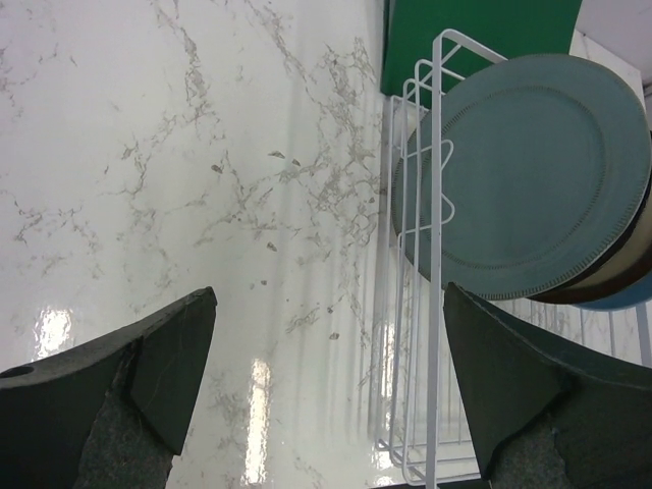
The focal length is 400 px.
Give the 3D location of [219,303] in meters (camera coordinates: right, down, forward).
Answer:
(-0.095, 0.048, 0.338)

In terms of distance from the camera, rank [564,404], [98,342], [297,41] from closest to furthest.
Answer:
[564,404]
[98,342]
[297,41]

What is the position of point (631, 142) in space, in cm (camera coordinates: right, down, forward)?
(21.2, -7.3, 27.9)

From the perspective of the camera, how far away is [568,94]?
32.0 cm

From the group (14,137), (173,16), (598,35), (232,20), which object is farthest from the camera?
(598,35)

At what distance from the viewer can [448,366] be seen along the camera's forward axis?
443mm

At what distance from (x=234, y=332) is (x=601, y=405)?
0.309m

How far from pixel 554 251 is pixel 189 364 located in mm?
280

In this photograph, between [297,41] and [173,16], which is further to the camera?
[297,41]

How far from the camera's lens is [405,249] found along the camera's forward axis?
0.409m

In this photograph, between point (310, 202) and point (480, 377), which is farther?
point (310, 202)

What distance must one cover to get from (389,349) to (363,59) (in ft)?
1.076

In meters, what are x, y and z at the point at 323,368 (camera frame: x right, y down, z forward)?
(-0.008, 0.114, 0.372)

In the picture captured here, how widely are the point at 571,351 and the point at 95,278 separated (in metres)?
0.314

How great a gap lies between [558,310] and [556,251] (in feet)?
0.991

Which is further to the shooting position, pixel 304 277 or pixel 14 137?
pixel 304 277

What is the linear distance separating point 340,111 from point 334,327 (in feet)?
0.753

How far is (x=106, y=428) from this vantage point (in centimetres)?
7.9

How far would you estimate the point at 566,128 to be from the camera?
0.319 m

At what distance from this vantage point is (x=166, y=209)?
1.086 ft

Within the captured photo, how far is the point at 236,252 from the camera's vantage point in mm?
353

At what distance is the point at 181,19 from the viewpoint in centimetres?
36.5

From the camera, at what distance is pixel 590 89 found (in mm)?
307
